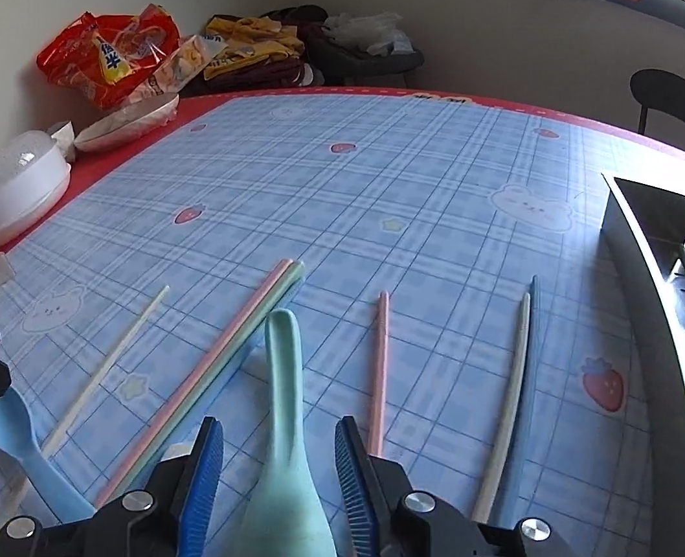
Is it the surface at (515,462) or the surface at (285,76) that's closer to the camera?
surface at (515,462)

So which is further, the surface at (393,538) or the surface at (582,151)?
surface at (582,151)

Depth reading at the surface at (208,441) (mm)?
100

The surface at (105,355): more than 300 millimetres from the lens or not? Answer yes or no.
No

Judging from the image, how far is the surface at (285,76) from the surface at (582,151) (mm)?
660

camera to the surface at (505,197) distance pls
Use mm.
282

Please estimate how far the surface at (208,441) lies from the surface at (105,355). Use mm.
151

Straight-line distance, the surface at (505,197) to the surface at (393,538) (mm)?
269

